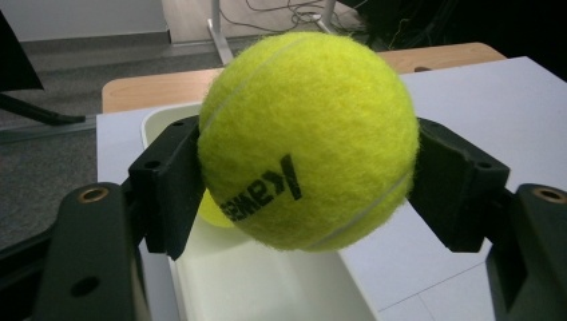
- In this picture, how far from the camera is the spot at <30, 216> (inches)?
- 36.8 in
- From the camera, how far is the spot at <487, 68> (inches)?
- 21.7 in
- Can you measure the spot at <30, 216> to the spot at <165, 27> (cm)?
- 119.9 cm
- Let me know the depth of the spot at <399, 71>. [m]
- 0.545 m
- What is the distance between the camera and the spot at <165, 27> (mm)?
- 1657 mm
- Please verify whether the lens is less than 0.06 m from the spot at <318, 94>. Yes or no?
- No
